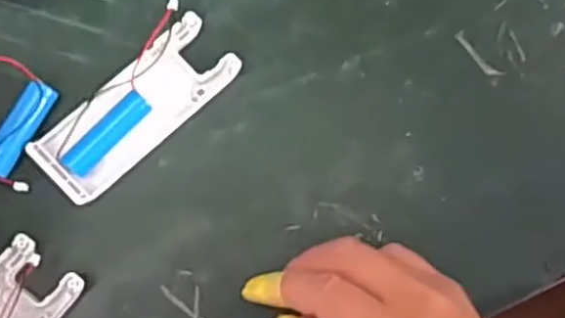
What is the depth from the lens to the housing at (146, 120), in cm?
35.4
